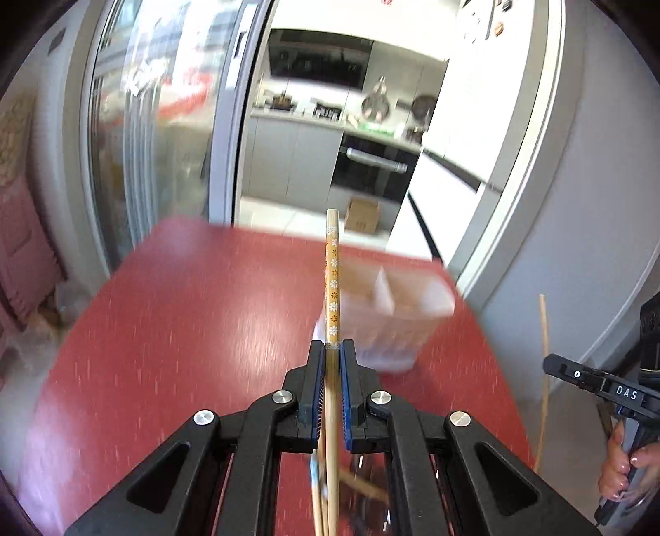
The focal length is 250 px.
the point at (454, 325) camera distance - 0.474 metres
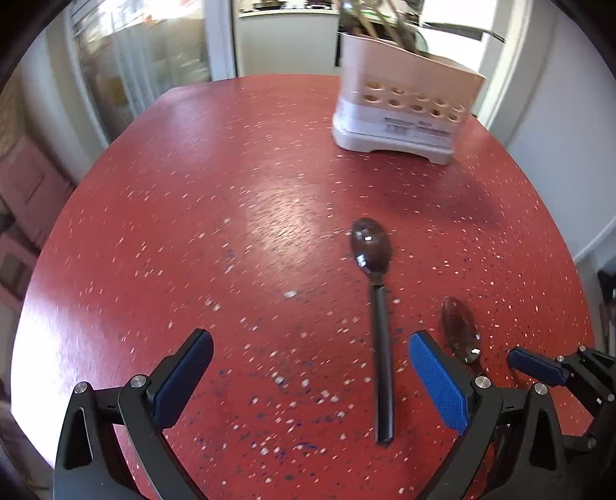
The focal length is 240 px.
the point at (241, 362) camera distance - 0.132 metres
